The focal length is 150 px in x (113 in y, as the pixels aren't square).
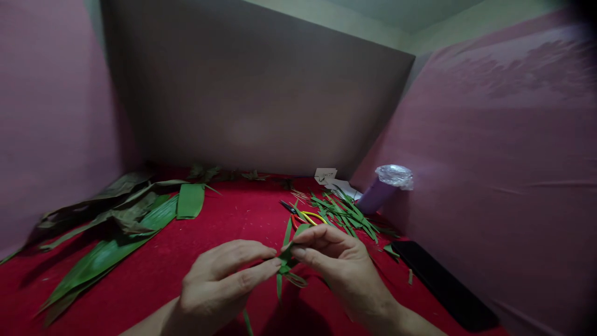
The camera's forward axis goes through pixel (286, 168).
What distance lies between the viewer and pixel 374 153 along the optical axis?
1.843 ft

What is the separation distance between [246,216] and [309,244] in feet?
0.799

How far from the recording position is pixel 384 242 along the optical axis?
0.377 meters

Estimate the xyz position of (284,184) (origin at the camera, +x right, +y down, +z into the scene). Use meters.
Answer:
(-0.007, 0.082, 0.568)

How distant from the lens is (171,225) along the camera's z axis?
12.86 inches

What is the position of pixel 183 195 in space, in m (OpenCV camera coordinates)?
(-0.283, 0.099, 0.400)

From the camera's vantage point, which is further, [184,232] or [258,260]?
[184,232]

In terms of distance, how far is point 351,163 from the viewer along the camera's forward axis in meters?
0.645

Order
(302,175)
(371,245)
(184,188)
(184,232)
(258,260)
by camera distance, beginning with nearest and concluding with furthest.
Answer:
(258,260)
(184,232)
(371,245)
(184,188)
(302,175)

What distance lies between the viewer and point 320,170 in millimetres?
691

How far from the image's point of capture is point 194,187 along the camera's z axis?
0.440 m

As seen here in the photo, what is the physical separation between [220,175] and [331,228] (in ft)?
1.536

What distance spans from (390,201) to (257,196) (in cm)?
43.8

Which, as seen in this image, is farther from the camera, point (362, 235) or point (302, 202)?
point (302, 202)

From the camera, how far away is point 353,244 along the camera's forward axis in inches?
6.66

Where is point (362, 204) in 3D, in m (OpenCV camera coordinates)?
(0.248, 0.156, 0.481)

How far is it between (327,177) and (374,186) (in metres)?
0.260

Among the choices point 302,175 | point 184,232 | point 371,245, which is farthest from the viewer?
point 302,175

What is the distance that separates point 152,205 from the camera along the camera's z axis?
36.7 centimetres

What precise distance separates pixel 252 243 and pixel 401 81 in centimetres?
72.5

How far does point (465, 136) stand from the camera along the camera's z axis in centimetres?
32.2

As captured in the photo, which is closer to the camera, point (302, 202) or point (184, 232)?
point (184, 232)

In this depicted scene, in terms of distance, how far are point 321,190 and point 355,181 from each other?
0.610 ft
